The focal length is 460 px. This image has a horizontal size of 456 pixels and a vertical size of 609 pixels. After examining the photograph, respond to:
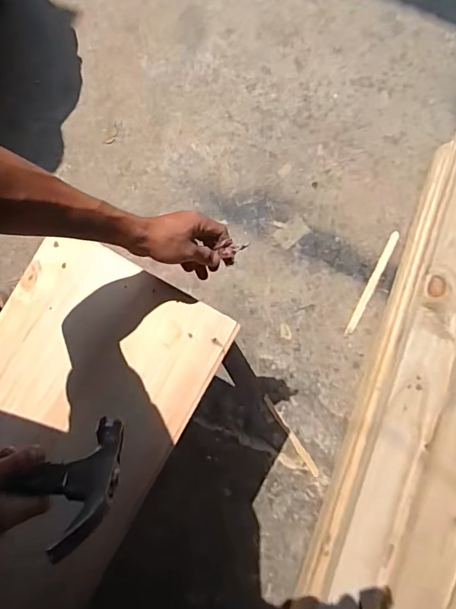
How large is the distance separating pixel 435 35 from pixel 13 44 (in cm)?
111.4

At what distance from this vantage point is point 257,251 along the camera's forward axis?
3.637 ft

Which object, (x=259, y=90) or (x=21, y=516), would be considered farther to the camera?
(x=259, y=90)

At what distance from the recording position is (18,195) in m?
0.39

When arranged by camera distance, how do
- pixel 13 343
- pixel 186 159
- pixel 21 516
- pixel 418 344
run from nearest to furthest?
pixel 21 516, pixel 13 343, pixel 418 344, pixel 186 159

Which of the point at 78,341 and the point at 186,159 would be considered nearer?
the point at 78,341

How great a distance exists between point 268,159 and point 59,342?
73.5 cm

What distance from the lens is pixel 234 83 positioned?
1.13 meters

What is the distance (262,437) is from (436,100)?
93.5 cm

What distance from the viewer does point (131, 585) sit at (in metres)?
1.11

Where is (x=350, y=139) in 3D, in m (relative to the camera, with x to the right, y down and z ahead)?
(0.292, -0.428, 1.147)

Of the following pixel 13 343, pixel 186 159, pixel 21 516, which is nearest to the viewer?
pixel 21 516

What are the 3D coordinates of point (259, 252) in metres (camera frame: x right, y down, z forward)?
(0.061, -0.140, 1.109)

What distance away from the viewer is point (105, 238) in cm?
49.6

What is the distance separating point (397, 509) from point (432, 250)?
0.50 meters

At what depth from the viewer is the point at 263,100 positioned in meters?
1.13

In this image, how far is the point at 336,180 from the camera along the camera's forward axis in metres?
1.14

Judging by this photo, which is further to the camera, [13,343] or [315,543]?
[315,543]

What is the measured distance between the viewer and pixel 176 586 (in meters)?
1.10

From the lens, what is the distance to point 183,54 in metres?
1.12

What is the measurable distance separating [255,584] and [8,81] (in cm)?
133.1

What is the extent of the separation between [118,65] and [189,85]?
0.665 ft

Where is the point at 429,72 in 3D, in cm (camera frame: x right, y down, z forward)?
(50.1, -61.1, 118.3)
